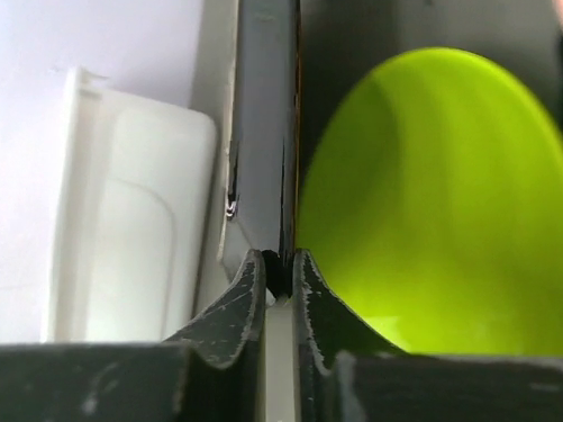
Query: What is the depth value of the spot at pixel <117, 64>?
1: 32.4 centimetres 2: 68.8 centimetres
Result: 2
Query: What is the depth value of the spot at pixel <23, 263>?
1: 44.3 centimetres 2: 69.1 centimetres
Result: 2
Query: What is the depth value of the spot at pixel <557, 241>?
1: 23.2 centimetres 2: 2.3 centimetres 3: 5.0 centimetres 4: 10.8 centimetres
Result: 4
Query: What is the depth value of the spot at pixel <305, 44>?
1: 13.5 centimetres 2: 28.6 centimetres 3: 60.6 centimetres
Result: 2
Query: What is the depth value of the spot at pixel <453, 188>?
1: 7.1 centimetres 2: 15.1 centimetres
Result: 2
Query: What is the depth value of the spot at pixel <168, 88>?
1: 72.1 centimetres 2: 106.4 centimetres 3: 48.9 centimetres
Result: 1
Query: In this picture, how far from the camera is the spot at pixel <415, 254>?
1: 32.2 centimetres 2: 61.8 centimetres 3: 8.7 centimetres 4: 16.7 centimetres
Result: 4
